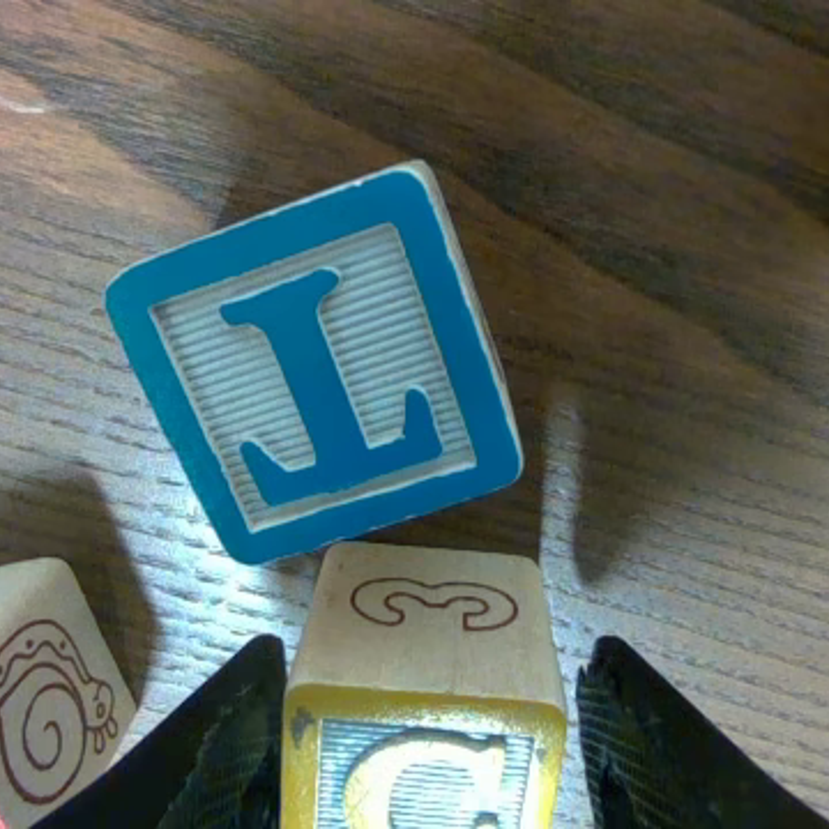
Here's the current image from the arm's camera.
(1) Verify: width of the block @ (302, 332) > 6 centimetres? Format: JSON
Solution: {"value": false}
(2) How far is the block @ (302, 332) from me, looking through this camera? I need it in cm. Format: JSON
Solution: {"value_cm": 6.4}
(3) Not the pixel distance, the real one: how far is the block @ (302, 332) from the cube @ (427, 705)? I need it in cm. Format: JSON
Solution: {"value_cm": 3.9}
